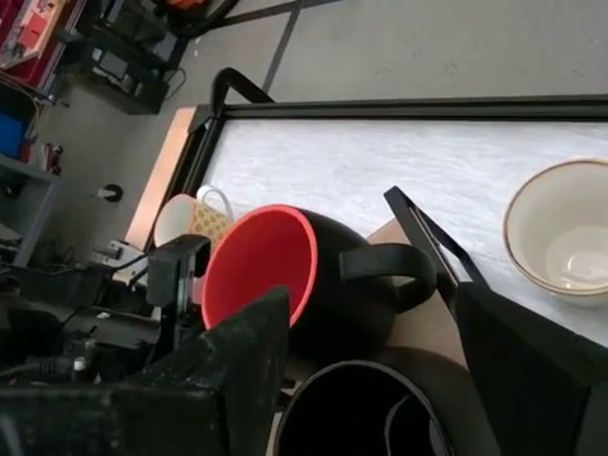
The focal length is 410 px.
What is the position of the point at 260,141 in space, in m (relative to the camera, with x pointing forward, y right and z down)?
(0.663, -0.069, -0.139)

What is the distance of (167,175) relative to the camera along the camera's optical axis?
31.56 inches

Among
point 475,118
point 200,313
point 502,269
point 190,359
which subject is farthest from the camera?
point 475,118

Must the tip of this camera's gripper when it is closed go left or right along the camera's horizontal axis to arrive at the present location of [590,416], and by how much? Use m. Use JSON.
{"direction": "right", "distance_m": 0.023}

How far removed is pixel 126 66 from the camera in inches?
99.62

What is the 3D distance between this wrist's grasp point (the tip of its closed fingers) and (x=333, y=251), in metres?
0.117

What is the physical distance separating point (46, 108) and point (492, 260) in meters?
4.161

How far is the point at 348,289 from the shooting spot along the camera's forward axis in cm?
22.7

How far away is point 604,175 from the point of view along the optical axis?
268mm

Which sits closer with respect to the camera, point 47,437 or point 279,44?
point 47,437

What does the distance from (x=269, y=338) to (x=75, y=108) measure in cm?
407.1

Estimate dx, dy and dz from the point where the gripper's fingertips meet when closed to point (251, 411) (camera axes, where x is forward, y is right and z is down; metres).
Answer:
(-0.035, -0.027, 0.013)

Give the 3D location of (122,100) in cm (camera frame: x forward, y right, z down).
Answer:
(265.5, -113.9, -80.1)

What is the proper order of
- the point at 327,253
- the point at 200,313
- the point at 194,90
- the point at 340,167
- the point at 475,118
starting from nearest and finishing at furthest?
the point at 327,253 < the point at 200,313 < the point at 475,118 < the point at 340,167 < the point at 194,90

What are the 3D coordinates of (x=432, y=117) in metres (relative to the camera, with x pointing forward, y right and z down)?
(0.482, 0.154, -0.132)

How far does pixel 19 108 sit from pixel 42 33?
1462 mm

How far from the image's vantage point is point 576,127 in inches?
15.17

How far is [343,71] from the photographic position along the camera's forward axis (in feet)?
5.893

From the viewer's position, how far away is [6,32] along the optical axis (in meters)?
3.146

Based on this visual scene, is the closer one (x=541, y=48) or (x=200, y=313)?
(x=200, y=313)

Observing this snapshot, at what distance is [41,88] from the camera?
11.309 ft

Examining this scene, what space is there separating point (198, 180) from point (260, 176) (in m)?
0.149

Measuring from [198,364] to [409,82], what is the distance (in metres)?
1.663

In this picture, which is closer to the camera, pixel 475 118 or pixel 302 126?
pixel 475 118

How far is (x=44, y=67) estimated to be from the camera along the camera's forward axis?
3414 millimetres

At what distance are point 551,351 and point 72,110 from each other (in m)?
4.131

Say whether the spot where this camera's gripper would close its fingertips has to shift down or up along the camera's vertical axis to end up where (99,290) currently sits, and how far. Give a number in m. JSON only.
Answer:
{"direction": "down", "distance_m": 0.079}
